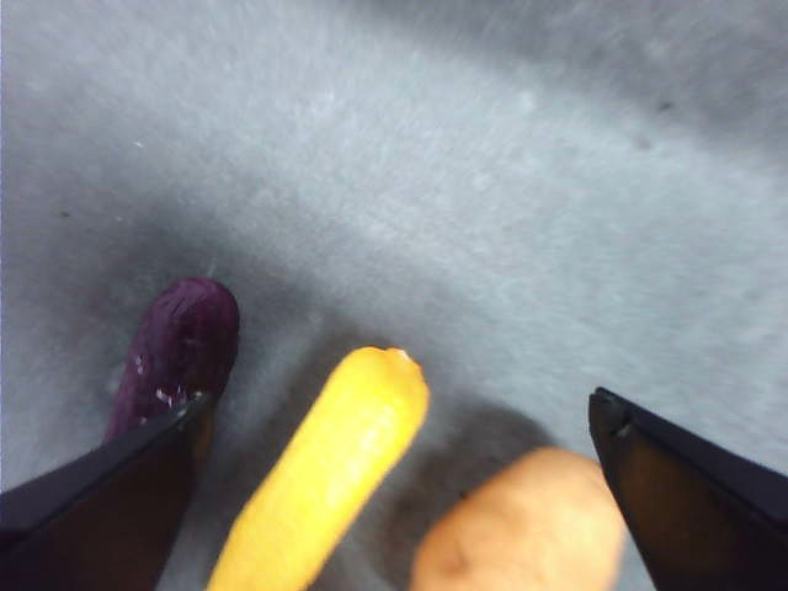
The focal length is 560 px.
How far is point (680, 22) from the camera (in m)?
0.295
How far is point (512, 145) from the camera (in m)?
0.287
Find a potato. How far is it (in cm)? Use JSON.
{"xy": [522, 522], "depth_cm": 5.7}
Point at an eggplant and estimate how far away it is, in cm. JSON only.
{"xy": [180, 351], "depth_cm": 23.9}
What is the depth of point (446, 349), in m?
0.269
